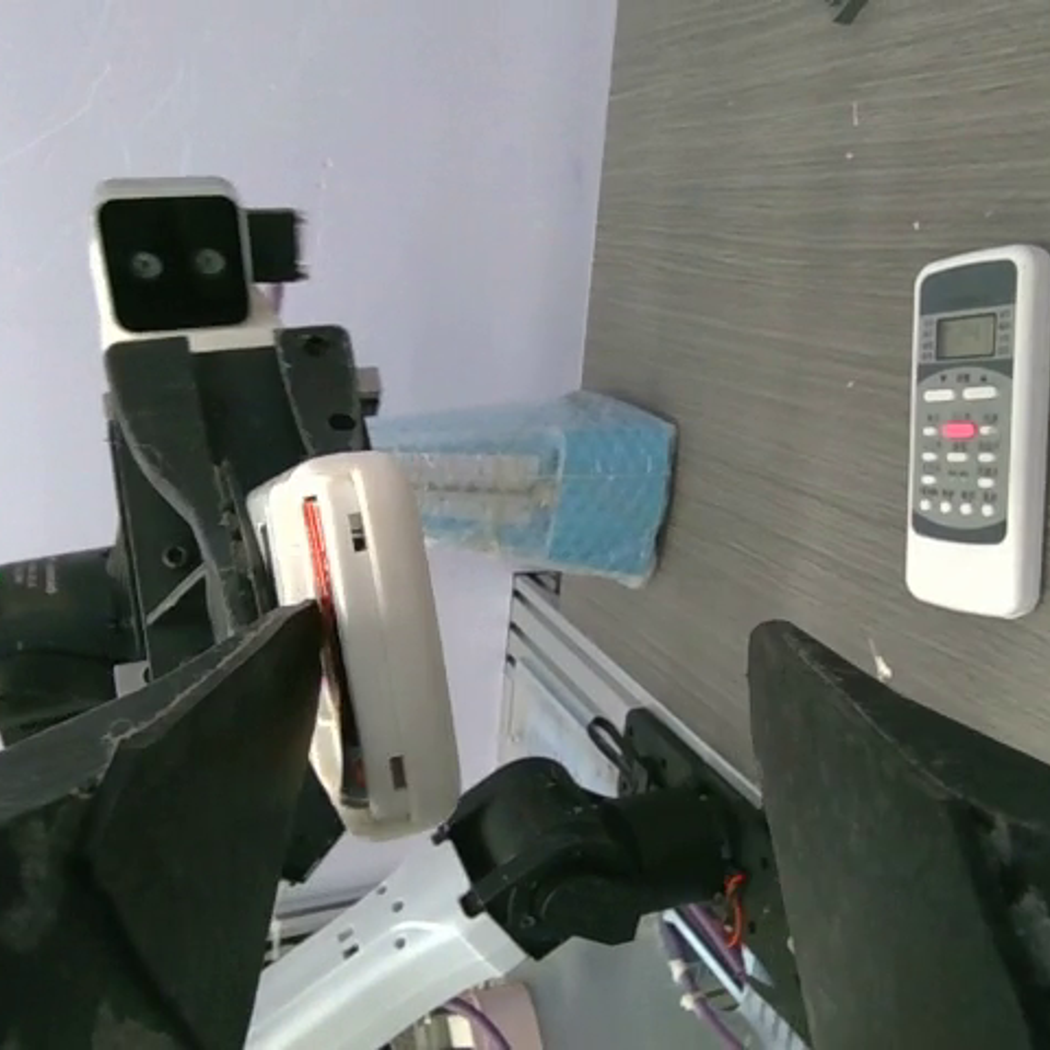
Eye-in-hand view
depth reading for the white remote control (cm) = 33.9
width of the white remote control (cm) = 5.0
